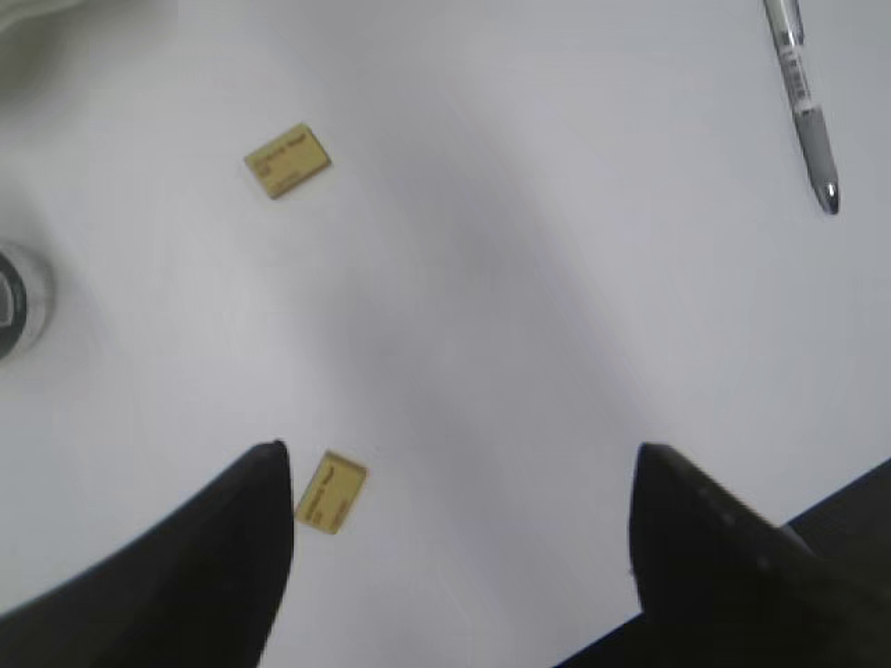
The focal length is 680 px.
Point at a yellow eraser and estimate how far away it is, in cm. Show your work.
Position in the image: (295, 156)
Opposite edges: (259, 178), (318, 142)
Span in the image = √((318 − 259)² + (178 − 142)²) = 69 px
Actual span ≈ 3.1 cm
Depth = focal length × actual span ÷ span in the image = 680 × 3.1 ÷ 69 = 30.6 cm
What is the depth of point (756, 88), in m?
0.33
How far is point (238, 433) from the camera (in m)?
0.31
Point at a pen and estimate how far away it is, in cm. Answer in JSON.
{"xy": [802, 114], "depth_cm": 33.1}
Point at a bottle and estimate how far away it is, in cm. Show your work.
Position in the image: (25, 281)
Opposite edges: (26, 251), (26, 350)
Span in the image = 350 − 251 = 99 px
Actual span ≈ 4.1 cm
Depth = focal length × actual span ÷ span in the image = 680 × 4.1 ÷ 99 = 28.2 cm
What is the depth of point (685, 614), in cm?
9.6
